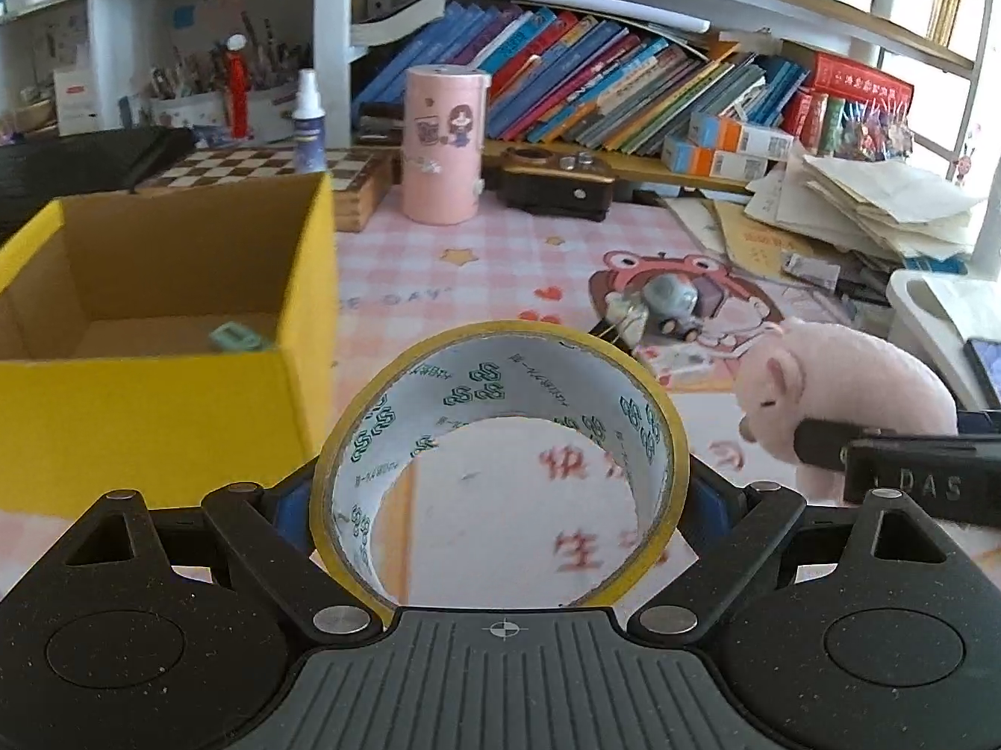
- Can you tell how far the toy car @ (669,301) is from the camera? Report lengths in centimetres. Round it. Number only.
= 41
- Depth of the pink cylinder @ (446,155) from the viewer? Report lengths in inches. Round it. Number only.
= 21
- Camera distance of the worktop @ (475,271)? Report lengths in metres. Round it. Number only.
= 0.50
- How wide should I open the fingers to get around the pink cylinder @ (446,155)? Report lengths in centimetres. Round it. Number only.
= 8
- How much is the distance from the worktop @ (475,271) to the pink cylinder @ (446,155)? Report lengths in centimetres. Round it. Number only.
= 13
